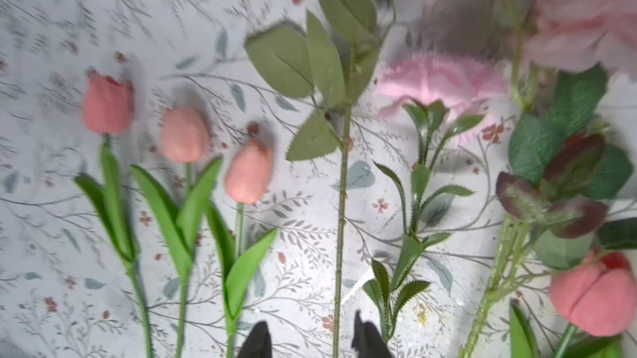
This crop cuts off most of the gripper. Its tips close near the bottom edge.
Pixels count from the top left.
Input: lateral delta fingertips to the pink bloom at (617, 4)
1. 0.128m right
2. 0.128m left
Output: 1
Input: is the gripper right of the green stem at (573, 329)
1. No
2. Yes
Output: 1
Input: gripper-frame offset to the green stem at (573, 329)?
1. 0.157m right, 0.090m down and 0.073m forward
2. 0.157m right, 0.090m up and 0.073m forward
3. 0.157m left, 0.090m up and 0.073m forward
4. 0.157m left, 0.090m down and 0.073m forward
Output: 1
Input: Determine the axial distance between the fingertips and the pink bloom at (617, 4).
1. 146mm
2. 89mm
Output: 2
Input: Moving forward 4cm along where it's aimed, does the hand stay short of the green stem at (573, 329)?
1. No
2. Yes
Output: 2
